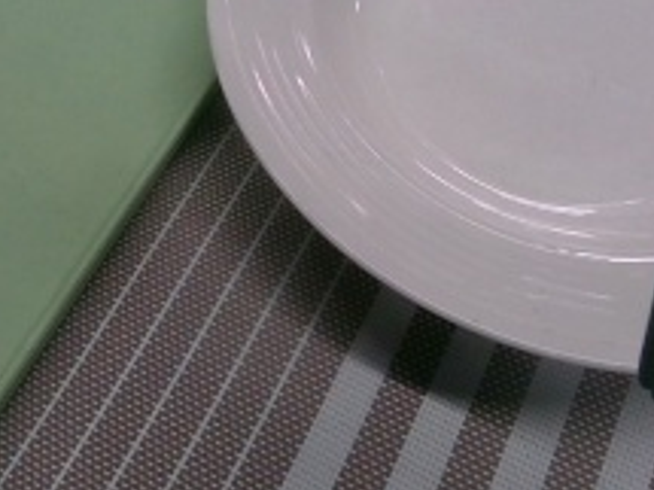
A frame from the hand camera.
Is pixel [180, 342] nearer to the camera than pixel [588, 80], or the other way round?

Checking pixel [588, 80] against pixel [180, 342], the one with less depth is pixel [180, 342].

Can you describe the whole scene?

A glossy, pale plate fills the upper right and rests on a dark woven mat with light stripes, some thin and some wide. A flat green object with a straight edge covers the left side. A small part of something dark shows at the right edge.

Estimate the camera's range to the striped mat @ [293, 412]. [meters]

The camera is separated from the striped mat @ [293, 412] by 0.17 m.

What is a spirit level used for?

It is used to check whether a surface is perfectly horizontal or vertical.

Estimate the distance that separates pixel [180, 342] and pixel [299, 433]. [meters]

The actual distance between pixel [180, 342] and pixel [299, 433] is close to 0.04 m.

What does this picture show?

It shows a pale, shiny plate on a striped woven mat, next to a flat green object.

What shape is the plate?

The plate looks round, though only part of it is in view.

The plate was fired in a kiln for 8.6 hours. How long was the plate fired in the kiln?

8.6 hours

